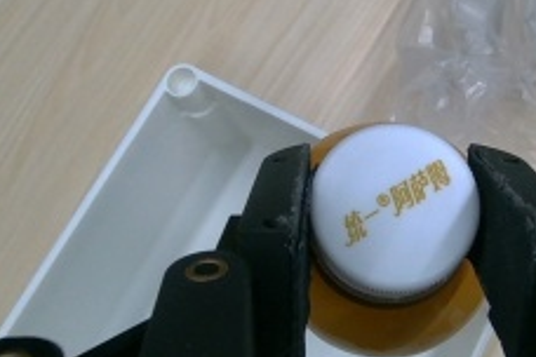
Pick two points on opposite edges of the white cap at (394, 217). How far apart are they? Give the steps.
True span ≈ 3.2 cm
Endpoints: (394, 125), (394, 299)
Span in pixels = 299 − 125 = 174 px
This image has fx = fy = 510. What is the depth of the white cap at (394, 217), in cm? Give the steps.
Depth = focal length × true span / span in pixels = 510 × 3.2 / 174 = 9.4 cm
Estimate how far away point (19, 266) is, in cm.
33.4
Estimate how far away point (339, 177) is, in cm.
9.4
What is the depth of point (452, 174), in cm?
9.4
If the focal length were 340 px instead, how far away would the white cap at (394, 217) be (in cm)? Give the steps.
Depth = focal length × true span / span in pixels = 340 × 3.2 / 174 = 6.3 cm
